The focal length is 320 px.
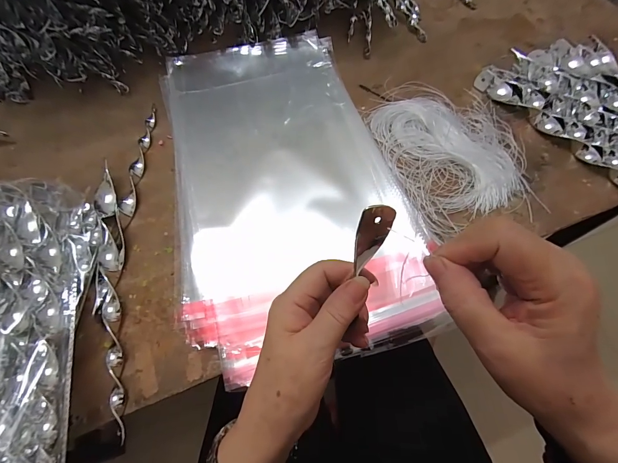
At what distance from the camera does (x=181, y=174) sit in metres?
0.375

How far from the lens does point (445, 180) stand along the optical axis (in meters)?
0.379

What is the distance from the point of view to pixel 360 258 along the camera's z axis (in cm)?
21.2

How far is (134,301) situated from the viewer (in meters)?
0.323

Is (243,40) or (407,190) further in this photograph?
(243,40)

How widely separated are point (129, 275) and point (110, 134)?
8.91 inches

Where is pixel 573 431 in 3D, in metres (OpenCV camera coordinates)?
(0.142, 0.107, 0.170)

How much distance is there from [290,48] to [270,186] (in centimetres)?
25.9

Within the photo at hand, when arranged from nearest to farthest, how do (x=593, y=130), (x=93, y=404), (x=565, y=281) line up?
1. (x=565, y=281)
2. (x=93, y=404)
3. (x=593, y=130)

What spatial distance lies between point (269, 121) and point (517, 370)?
35.4 centimetres

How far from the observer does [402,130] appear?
0.415m

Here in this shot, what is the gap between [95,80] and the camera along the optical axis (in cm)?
47.1

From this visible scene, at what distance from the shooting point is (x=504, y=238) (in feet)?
0.507

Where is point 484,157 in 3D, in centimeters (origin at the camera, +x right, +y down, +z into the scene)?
(21.0, -8.9, 38.1)

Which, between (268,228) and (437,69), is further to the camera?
(437,69)

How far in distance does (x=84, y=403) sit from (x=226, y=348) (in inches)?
5.04

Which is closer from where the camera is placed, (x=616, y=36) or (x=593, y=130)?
(x=593, y=130)

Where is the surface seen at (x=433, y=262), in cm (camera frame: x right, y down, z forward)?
(7.1, 1.8, 18.2)

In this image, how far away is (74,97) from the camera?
18.32 inches

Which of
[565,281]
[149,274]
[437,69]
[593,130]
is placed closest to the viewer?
[565,281]

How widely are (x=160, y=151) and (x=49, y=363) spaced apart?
0.878 ft

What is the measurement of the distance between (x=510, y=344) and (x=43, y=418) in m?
0.309

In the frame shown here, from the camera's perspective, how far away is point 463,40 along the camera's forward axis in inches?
19.87
